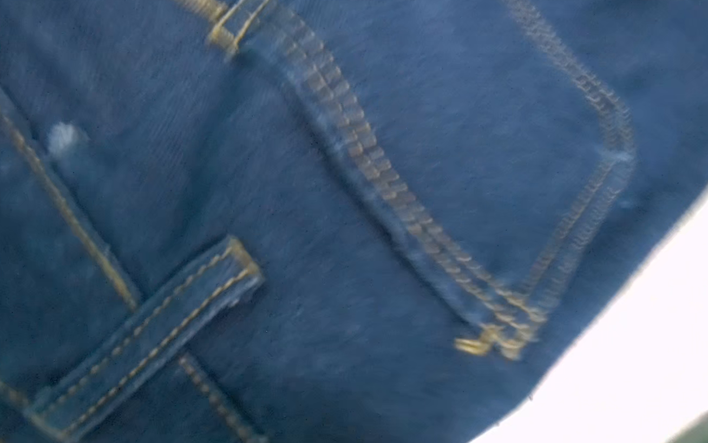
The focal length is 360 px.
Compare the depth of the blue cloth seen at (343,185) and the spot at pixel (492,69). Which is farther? spot at pixel (492,69)
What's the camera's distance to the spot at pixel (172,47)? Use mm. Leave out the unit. 116
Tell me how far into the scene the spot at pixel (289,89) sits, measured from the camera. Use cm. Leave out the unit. 11.8
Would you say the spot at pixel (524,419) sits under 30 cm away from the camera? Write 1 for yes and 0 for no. 1
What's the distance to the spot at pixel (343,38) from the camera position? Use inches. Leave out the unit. 5.0
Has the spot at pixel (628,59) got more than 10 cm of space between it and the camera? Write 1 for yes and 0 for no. 1
